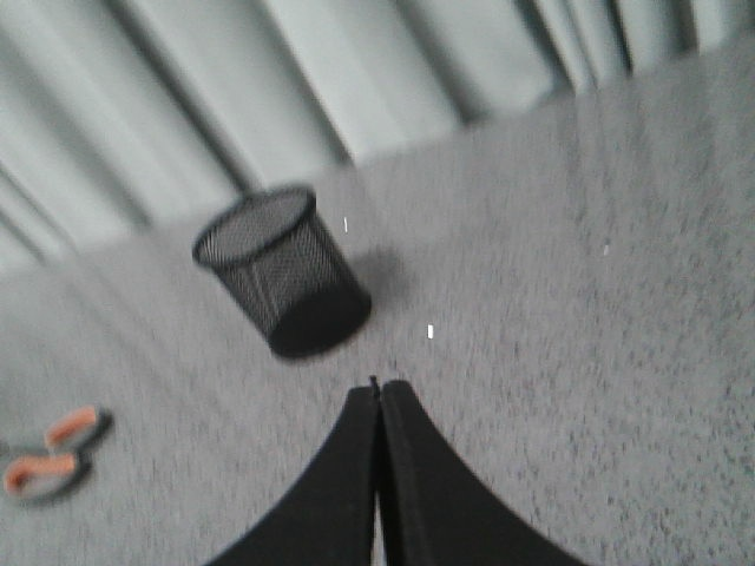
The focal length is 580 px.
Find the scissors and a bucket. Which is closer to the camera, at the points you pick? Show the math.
Scissors: at (53, 458), depth ≈ 42.5 cm
Bucket: at (281, 287), depth ≈ 36.5 cm
Depths: 36.5 < 42.5
Closer: bucket
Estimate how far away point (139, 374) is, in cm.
47.6
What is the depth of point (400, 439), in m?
0.089
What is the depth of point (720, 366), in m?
0.267
